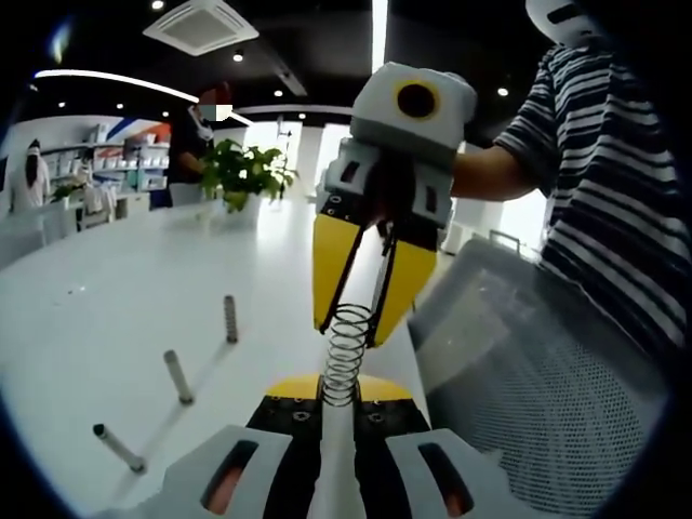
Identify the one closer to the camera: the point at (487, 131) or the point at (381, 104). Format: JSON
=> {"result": "point at (381, 104)"}
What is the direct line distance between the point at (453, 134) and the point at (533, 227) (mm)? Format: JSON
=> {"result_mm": 4178}
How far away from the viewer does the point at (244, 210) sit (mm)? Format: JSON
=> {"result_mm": 727}
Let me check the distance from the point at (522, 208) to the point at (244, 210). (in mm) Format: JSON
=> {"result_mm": 4289}
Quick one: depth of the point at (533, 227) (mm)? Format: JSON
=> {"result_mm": 2809}
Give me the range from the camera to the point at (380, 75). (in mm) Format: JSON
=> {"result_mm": 103}
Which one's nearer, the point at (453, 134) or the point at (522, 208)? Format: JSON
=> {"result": "point at (453, 134)"}
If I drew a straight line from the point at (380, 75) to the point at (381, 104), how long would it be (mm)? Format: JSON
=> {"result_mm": 21}
